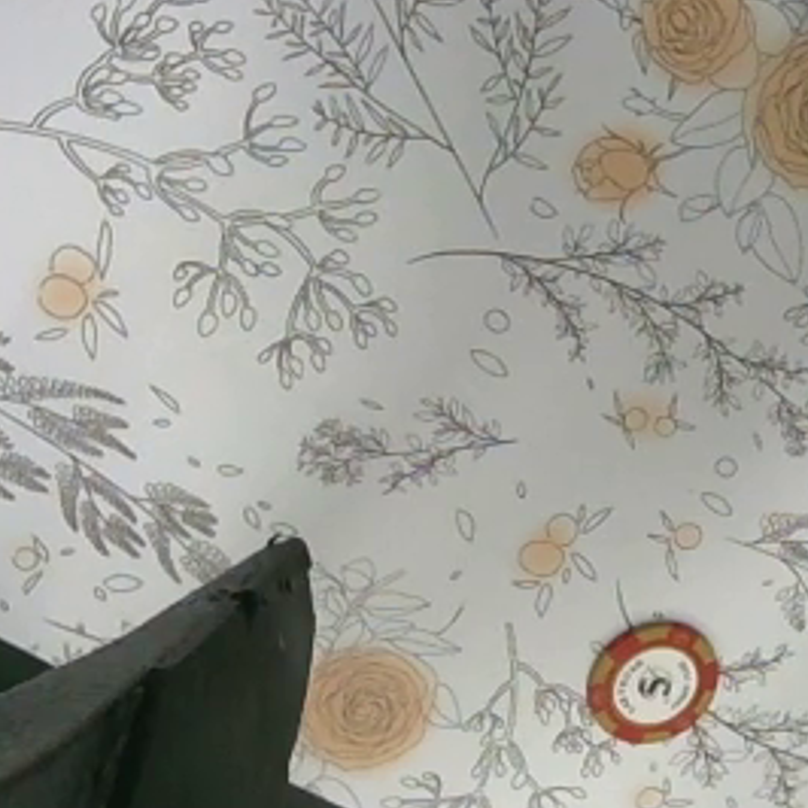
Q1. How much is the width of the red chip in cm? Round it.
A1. 4 cm wide.

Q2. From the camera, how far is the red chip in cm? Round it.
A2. It's 35 cm away.

